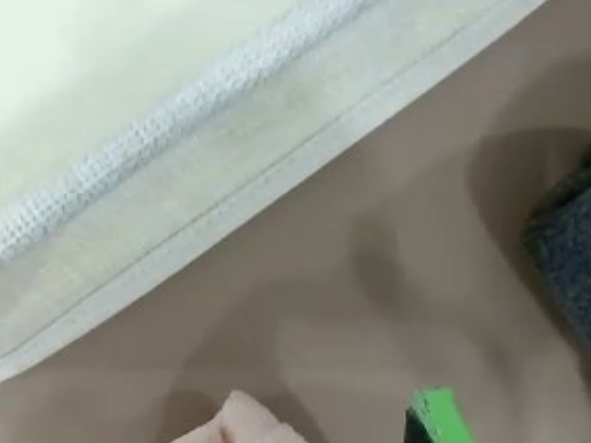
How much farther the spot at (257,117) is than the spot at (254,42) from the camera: 3 centimeters.
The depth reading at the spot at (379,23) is 14 centimeters.
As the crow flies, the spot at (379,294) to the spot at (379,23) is 12 centimeters.
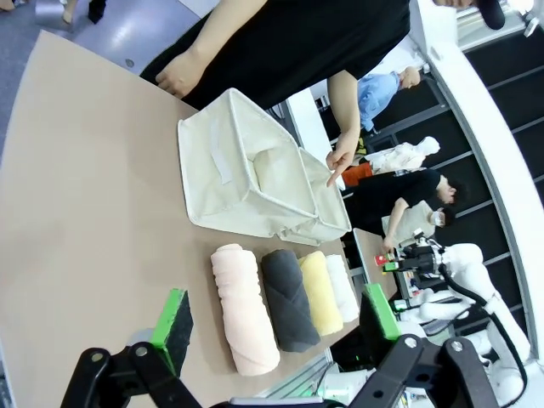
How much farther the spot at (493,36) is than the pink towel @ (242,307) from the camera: 257 centimeters.
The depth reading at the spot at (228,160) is 50 centimeters.
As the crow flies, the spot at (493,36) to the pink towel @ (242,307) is 485 centimeters.
